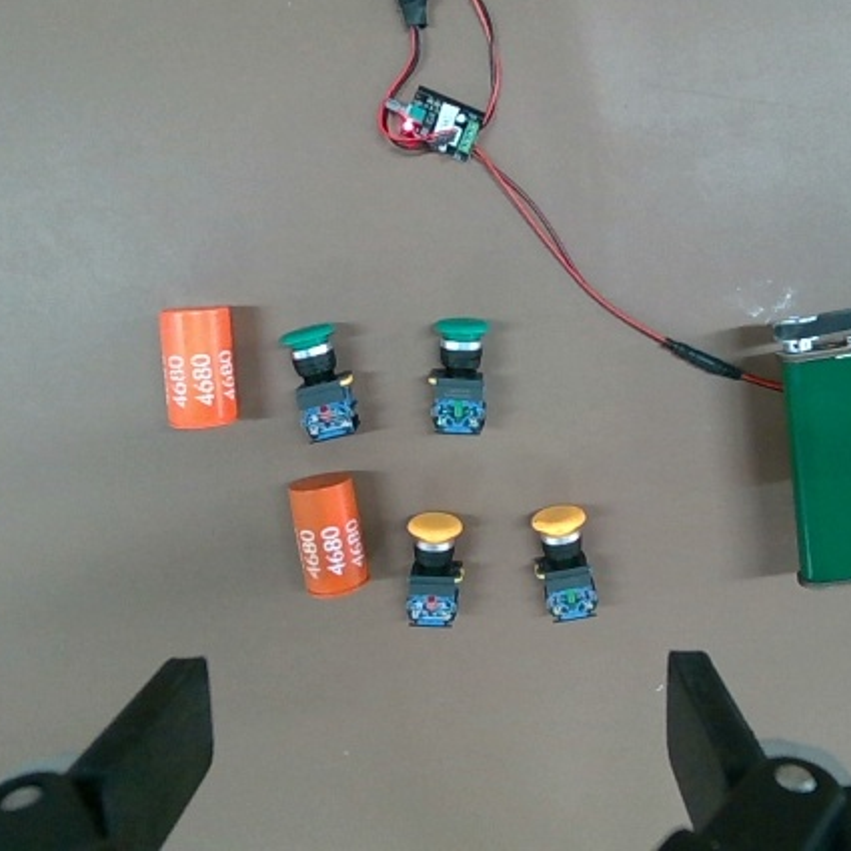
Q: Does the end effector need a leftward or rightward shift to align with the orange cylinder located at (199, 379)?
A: For the orange cylinder located at (199, 379), it's left.
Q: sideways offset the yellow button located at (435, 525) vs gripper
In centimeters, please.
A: I'd say 3.2 centimeters to the left.
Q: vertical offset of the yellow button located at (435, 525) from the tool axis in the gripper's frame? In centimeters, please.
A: Move 7.7 centimeters down.
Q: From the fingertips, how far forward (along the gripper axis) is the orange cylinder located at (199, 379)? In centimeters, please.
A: Around 36.1 centimeters forward.
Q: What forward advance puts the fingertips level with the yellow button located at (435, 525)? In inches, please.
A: 15.3 inches.
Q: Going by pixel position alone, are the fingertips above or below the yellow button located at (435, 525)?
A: In the photo, the fingertips are below the yellow button located at (435, 525).
